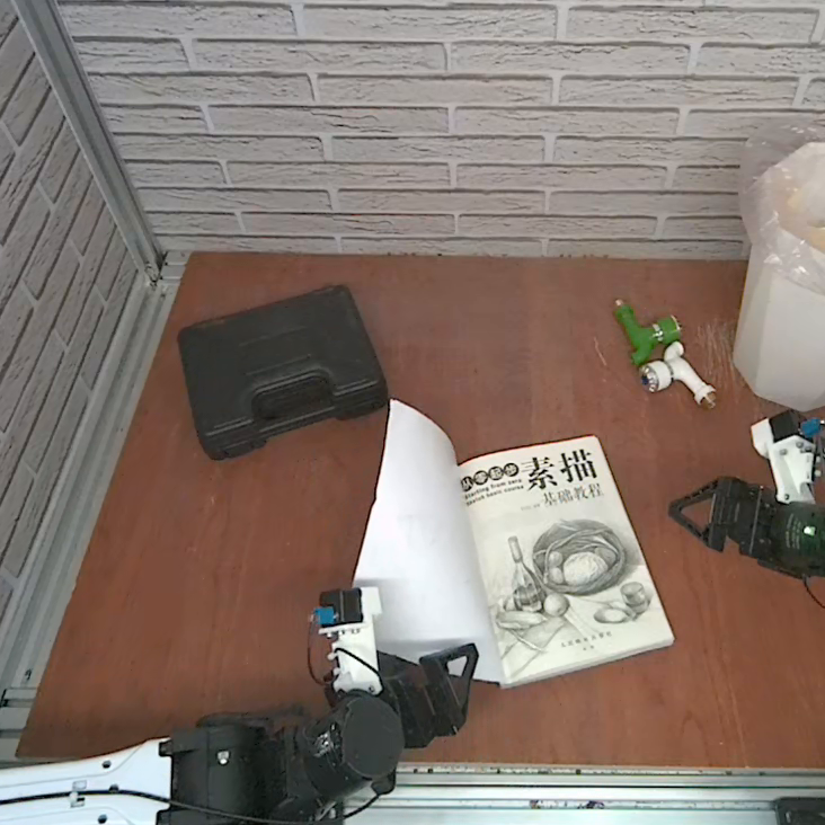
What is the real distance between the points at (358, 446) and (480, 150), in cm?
43.1
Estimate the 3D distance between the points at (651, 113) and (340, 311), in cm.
48.8
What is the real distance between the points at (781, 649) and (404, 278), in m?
0.700
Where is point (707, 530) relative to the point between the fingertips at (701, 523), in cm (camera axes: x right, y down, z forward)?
-1.7, -1.4, -9.1
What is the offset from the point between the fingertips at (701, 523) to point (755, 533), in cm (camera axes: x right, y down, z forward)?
2.1, -1.5, -10.7
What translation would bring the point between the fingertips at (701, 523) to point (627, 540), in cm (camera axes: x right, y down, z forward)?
-6.0, 4.1, 9.9
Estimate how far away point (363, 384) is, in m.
1.012
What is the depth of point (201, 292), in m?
1.198
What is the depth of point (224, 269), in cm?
122.4
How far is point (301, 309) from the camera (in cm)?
109.0
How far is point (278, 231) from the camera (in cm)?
122.5
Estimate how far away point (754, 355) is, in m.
1.016
